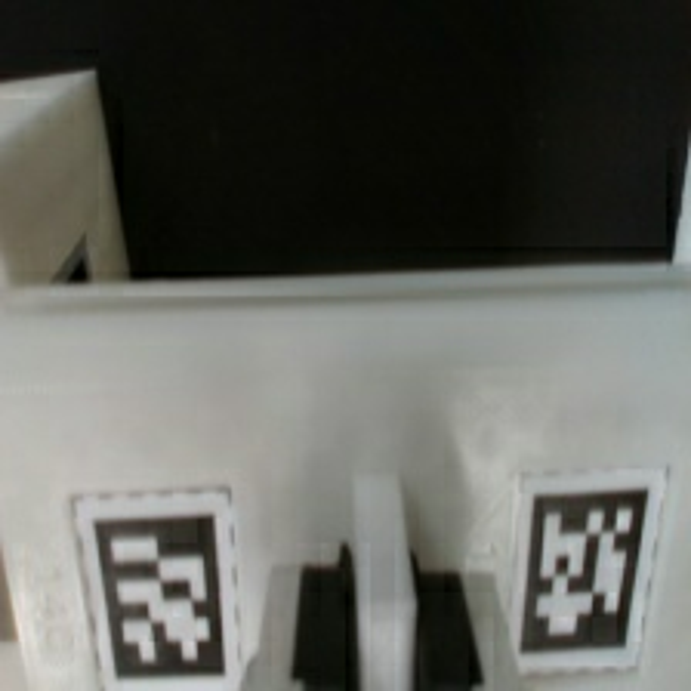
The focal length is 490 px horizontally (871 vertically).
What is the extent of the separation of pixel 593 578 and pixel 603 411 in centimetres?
2.5

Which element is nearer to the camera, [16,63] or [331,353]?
[331,353]

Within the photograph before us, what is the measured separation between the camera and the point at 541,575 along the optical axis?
0.113 meters

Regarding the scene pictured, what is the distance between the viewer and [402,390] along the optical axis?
0.102 meters

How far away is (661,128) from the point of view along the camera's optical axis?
0.129m

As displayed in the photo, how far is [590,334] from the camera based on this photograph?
10.0 cm

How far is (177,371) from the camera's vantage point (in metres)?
0.100

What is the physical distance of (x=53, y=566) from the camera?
0.108 m

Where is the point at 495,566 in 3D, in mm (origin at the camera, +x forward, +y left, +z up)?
(112, -33, -29)

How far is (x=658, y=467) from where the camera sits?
0.353ft

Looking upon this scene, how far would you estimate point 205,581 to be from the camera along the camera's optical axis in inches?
4.36

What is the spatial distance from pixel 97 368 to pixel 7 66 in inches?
2.30

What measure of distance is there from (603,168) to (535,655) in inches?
2.90

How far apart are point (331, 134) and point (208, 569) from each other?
6.8cm

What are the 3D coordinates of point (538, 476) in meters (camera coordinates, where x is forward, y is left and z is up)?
(0.107, -0.041, -0.017)

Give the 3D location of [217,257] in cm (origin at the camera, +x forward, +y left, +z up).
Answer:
(13.7, 3.7, 1.3)

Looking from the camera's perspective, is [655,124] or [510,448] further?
[655,124]

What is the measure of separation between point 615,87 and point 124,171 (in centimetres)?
12.9

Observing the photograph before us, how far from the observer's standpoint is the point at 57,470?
10.3 cm

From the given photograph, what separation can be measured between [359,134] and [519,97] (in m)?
0.042

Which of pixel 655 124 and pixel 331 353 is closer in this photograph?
pixel 331 353
